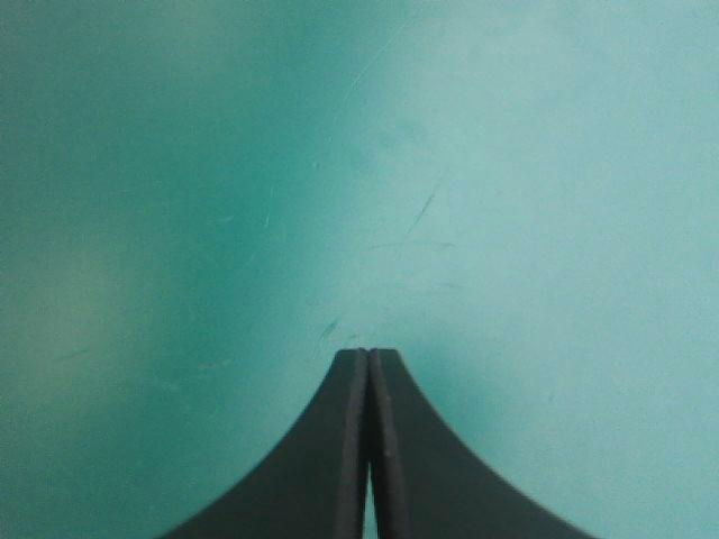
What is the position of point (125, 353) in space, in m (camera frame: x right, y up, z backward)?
(-0.126, -0.059, -0.302)

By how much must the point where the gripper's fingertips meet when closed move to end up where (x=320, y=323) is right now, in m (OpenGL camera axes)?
(-0.021, -0.011, -0.171)

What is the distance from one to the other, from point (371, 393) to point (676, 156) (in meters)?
0.26

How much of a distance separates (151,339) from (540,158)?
0.755 feet

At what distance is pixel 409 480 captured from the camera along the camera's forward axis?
2.83 inches

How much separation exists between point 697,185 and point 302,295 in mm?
210

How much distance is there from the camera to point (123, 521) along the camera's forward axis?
284 millimetres

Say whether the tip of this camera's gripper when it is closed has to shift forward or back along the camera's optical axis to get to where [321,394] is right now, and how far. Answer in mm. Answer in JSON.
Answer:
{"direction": "back", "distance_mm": 25}

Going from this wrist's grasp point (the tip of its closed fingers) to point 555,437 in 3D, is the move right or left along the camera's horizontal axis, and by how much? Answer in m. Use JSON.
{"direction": "right", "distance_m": 0.094}

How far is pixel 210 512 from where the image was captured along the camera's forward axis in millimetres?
65

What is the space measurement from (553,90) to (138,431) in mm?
285

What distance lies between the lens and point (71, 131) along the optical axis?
0.33 metres

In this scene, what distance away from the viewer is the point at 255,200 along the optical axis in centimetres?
30.9

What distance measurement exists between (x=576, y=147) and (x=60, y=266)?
0.956 feet

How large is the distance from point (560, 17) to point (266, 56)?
0.542 feet

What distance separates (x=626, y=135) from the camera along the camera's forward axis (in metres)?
0.29

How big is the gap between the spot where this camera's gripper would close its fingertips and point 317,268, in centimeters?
17.9

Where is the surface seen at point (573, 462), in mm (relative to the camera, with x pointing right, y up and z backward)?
(103, -104, -267)

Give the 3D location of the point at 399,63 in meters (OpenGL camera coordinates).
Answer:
(0.023, 0.100, -0.308)

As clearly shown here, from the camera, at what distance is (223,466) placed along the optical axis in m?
0.28

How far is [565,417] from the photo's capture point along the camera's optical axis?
0.890 ft

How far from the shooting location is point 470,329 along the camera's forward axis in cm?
28.3
